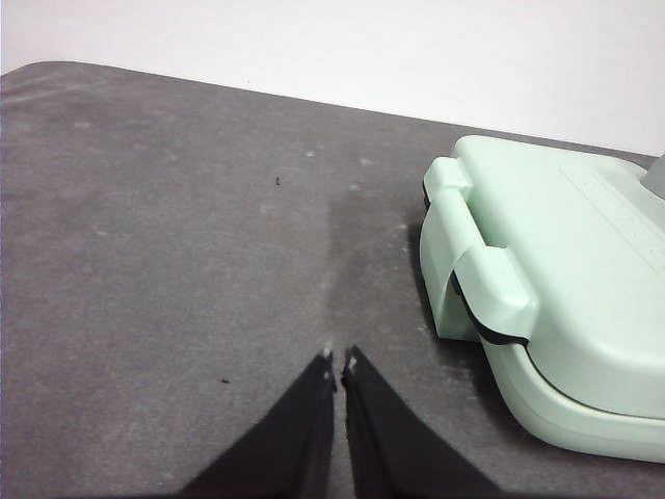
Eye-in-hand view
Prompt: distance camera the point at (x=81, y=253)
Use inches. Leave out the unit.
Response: 12.5

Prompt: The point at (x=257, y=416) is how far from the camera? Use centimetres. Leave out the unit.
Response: 23.5

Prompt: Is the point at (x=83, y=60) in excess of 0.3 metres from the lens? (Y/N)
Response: Y.

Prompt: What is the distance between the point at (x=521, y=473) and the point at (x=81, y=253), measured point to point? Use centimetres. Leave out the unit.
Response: 29.5

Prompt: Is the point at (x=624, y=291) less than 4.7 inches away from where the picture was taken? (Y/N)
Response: N.

